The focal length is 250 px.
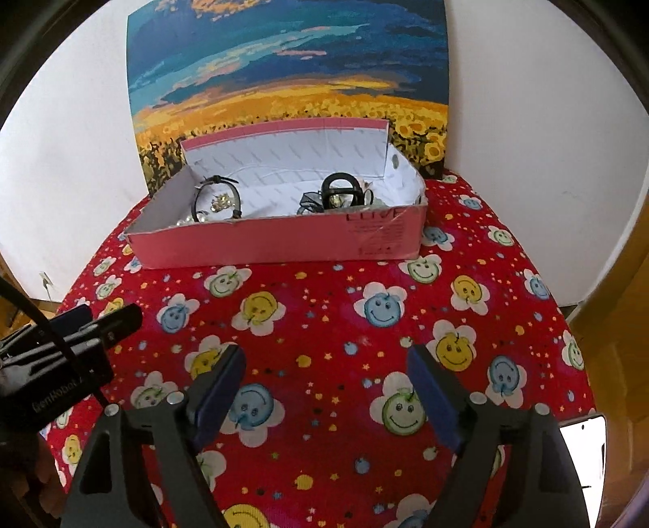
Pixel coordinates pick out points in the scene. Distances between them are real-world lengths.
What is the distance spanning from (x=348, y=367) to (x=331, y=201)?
0.422 feet

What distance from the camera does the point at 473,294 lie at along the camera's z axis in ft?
0.567

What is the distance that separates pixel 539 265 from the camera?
49.8 cm

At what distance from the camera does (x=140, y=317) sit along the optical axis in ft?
0.429

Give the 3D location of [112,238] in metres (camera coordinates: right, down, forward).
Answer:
(-0.326, -0.066, 0.274)

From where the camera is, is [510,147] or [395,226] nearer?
[395,226]

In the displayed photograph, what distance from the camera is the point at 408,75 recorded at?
0.231m

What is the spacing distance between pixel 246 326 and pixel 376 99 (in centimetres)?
31.2

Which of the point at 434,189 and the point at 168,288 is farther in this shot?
the point at 434,189

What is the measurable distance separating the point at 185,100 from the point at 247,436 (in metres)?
0.412

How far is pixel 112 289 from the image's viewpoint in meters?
0.198

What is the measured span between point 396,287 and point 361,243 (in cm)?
4.3

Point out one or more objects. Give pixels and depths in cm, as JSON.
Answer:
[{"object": "dark-strapped watch", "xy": [237, 202], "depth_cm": 24.0}, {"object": "pink cardboard box", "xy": [283, 243], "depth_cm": 18.9}, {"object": "sunflower painting", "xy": [283, 81], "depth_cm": 24.7}]

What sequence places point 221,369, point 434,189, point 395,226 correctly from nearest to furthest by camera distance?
1. point 221,369
2. point 395,226
3. point 434,189

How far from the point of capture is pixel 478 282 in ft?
0.590

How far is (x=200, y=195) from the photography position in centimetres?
31.8

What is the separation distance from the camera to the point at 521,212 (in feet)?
1.301

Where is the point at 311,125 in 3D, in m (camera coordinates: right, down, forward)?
(-0.017, -0.186, 0.256)
